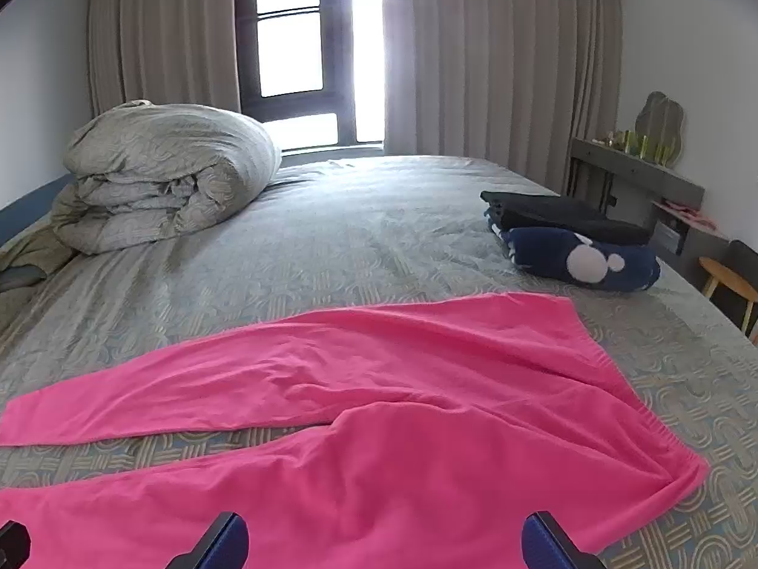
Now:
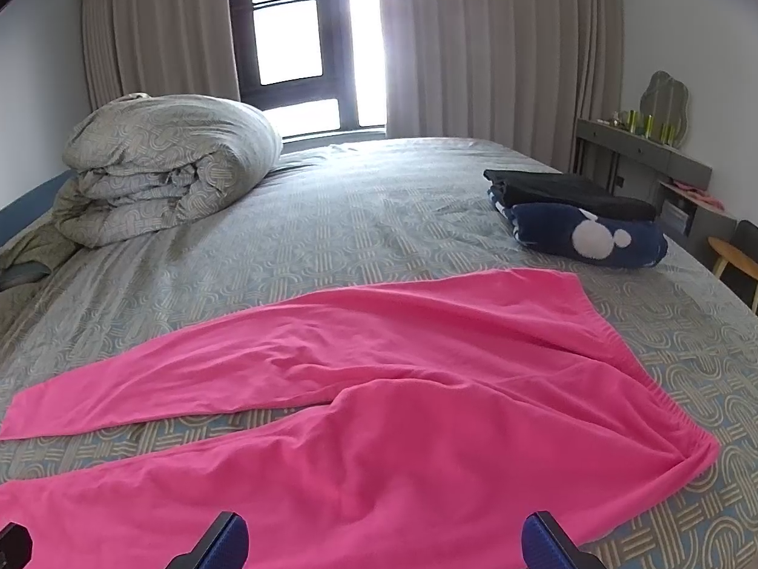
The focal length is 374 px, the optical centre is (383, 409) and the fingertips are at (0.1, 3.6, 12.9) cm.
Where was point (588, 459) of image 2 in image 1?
[579, 481]
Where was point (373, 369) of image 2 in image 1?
[372, 392]
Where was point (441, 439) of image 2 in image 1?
[438, 461]
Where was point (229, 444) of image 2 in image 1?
[228, 461]
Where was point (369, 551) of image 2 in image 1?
out of view
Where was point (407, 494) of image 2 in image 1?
[405, 515]
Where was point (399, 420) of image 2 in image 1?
[397, 442]
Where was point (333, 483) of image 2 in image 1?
[333, 503]
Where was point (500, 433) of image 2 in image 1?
[495, 456]
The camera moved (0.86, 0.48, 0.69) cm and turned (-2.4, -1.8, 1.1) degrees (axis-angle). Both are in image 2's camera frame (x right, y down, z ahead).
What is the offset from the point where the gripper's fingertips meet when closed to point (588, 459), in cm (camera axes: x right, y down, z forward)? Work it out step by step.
Match in image 1: (579, 481)
Lens distortion: too large to triangulate
Estimated depth: about 25.9 cm
Right of the camera: about 16.0 cm
Down from the camera: about 3.9 cm
From the fingertips = (right, down, depth) - fingertips = (16.0, 3.9, 25.9) - (0.1, 3.6, 12.9) = (15.9, 0.3, 13.0) cm
Would closing now pinch that exact spot? no
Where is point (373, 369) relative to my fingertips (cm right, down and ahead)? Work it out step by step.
Match in image 1: (372, 392)
Lens distortion: small
With the camera's turn undone = (372, 392) rotated by (2.4, 1.8, -1.1) degrees = (383, 376)
Parallax in x = 383 - 373 = 10 px
Pixels from centre = 383 - 383 = 0 px
Depth = (focal length * move right - pixels from centre * move ahead) / parallax = (374 * 0.86 - 0 * 0.69) / 10 = (321.64 - 0) / 10 = 321.64 / 10 = 32.2 cm
Right of the camera = (x - centre x) * depth / focal length = (373 - 383) * 32.2 / 374 = -0.9 cm
Down from the camera = (y - centre y) * depth / focal length = (369 - 409) * 32.2 / 374 = -3.4 cm
From the fingertips = (right, down, depth) - fingertips = (-0.9, -3.4, 32.2) - (0.1, 3.6, 12.9) = (-1.0, -7.0, 19.3) cm
Would closing now pinch that exact spot? no
